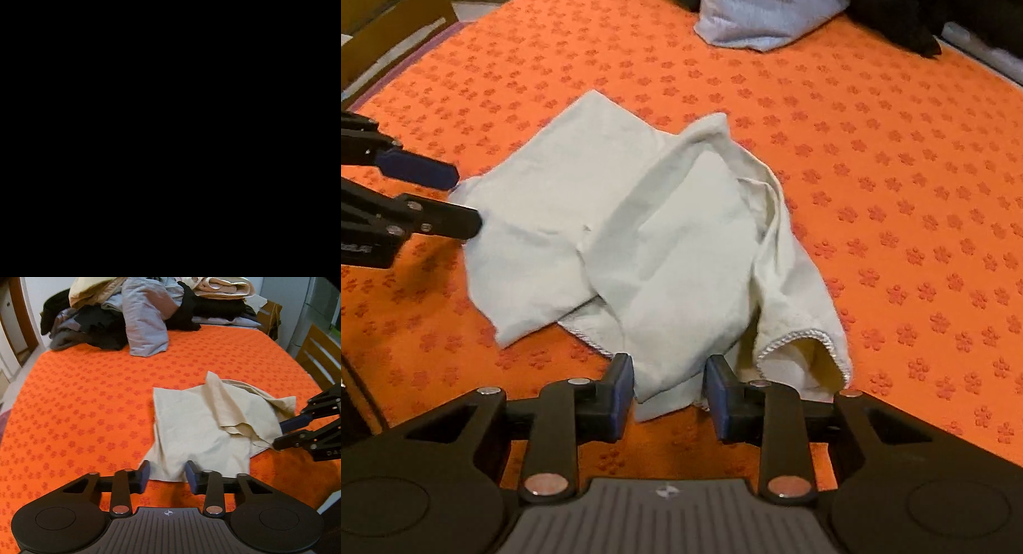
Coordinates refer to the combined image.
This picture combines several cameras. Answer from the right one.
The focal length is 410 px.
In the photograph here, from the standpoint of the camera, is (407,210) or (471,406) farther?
(407,210)

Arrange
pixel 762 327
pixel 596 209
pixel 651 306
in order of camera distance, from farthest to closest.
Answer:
1. pixel 596 209
2. pixel 651 306
3. pixel 762 327

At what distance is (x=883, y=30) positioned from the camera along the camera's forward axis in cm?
31.4

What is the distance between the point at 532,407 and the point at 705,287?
90 mm

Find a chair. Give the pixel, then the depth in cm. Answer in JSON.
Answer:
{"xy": [361, 25], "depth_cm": 57.6}

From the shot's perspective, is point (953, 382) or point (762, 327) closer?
point (762, 327)

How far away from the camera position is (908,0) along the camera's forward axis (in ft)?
0.874

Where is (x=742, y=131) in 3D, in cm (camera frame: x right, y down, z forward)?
(4.0, -9.6, 26.0)

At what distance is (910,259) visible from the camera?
203 millimetres

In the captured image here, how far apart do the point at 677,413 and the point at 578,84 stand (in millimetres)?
269

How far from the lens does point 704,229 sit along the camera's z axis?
0.173m

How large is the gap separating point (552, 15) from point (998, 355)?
0.525 meters

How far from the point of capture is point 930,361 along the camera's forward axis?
0.175 meters

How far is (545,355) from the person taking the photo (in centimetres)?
19.4

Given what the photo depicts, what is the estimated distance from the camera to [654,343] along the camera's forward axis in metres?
0.160

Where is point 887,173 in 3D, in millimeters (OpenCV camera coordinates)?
(132, -65, 234)

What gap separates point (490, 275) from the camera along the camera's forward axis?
21.1 cm

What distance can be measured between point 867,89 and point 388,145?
338 mm
